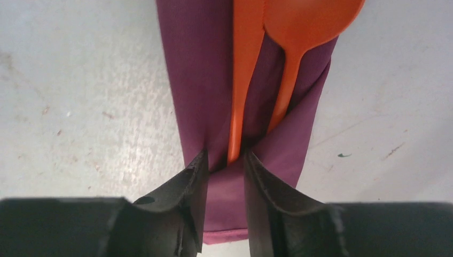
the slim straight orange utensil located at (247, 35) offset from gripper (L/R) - right 0.011 metres
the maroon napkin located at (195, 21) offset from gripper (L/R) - left 0.014 metres
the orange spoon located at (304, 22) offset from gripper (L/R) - right 0.037 metres
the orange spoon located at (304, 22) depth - 0.105 metres
